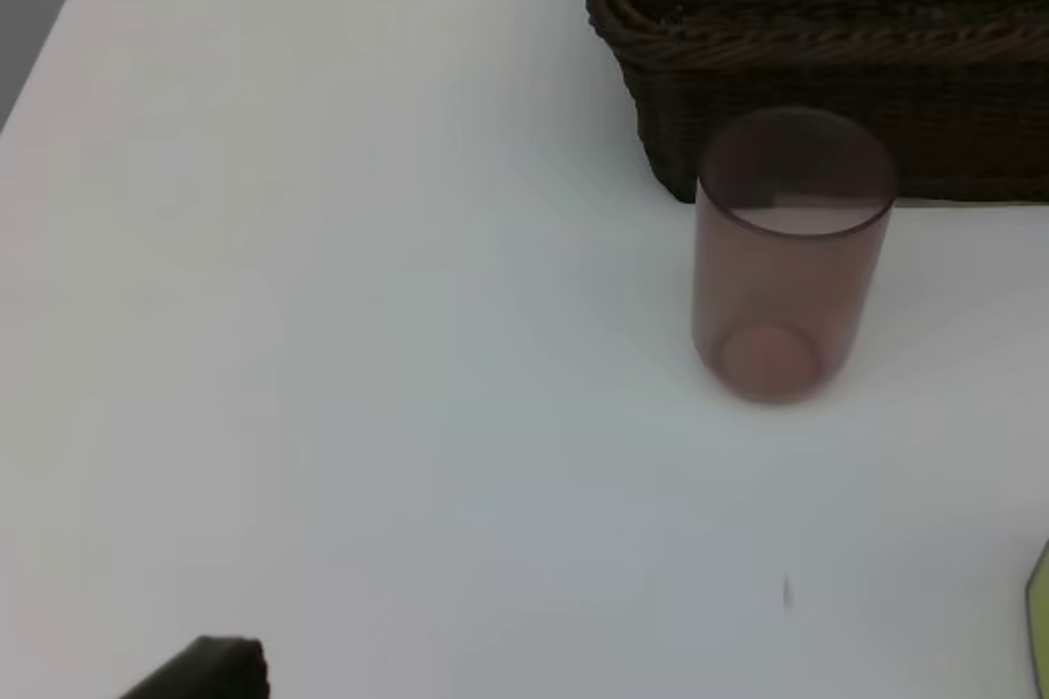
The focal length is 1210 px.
If the cup were dragged vertically to the bottom of the photo, would the bottom-left quarter contain it?
=> no
Facing the same way as the lens, would the cup be off to your right or left?
=> right
